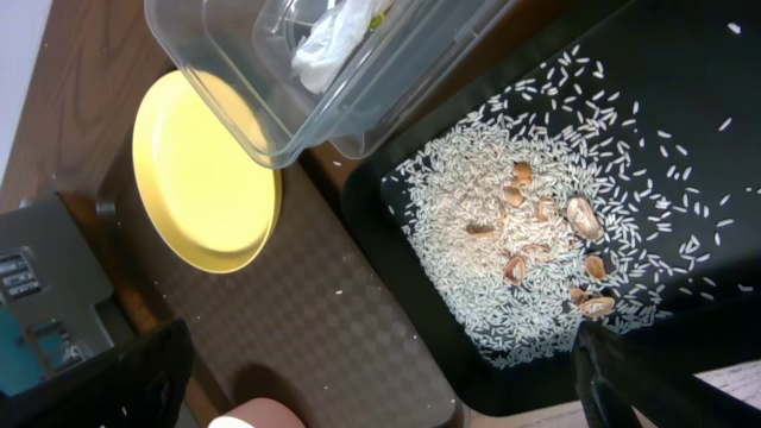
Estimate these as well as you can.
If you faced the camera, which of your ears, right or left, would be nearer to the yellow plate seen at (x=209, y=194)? right
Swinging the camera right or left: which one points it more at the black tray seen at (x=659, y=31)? right
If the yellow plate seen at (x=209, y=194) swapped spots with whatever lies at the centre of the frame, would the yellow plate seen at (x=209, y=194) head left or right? right
